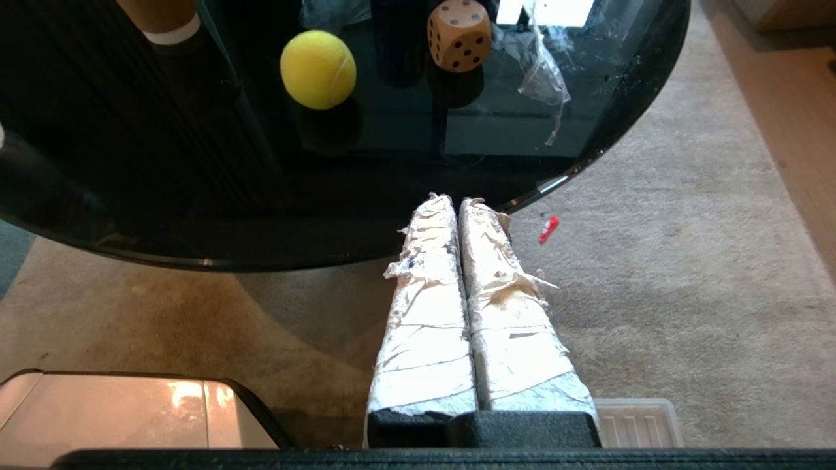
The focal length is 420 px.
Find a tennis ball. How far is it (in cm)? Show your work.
Position in the image: (317, 67)
Edges: (284, 83), (352, 56)
Size in the image = √((352 - 284)² + (83 - 56)²) = 73 px
Physical size ≈ 6.4 cm
Depth = focal length · physical size / size in the image = 420 · 6.4 / 73 = 36.8 cm
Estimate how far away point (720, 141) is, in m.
0.95
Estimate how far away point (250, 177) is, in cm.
36.6
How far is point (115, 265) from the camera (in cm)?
80.4
